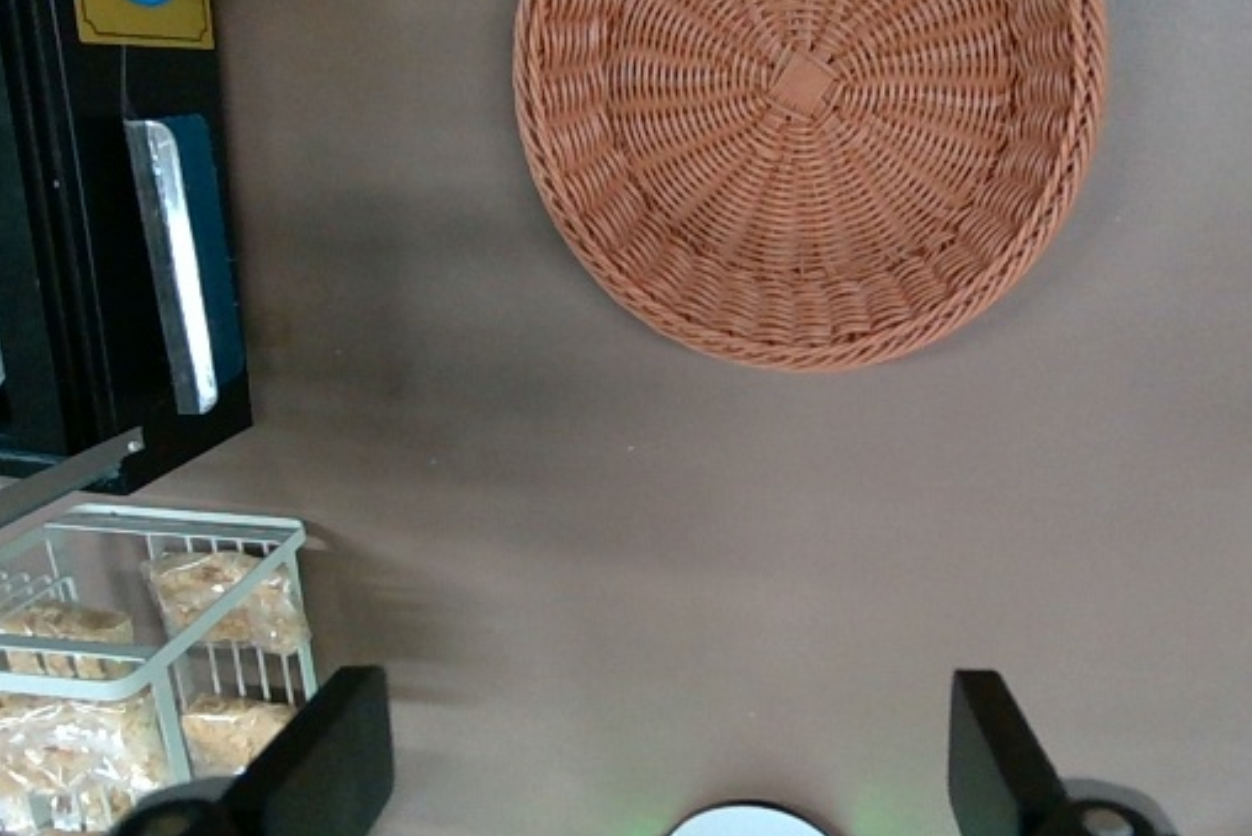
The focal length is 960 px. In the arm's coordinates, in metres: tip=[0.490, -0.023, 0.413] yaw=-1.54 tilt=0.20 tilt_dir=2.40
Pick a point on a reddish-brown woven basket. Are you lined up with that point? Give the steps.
Reddish-brown woven basket: at (809, 70)
Going straight down, the gripper lands at: (822, 255)
Offset right in the picture ≈ -0.008 m
Offset up in the picture ≈ 0.100 m
Picture right, in the arm's axes = (cos(yaw), sin(yaw)) = (cos(-1.54), sin(-1.54)) = (0.031, -1.000)
Picture up, in the arm's axes = (-sin(yaw), cos(yaw)) = (1.000, 0.031)
Move = offset right × picture right + offset up × picture up = -0.008 × (0.031, -1.000) + 0.100 × (1.000, 0.031) = (0.100, 0.011) m
Goal = tip + move = (0.490, -0.023) + (0.100, 0.011) = (0.590, -0.012) m
Distance to move = √(0.100² + 0.011²) = 0.101 m
Lined up (within 0.02 m)? 0.101 ≥ 0.02, so no
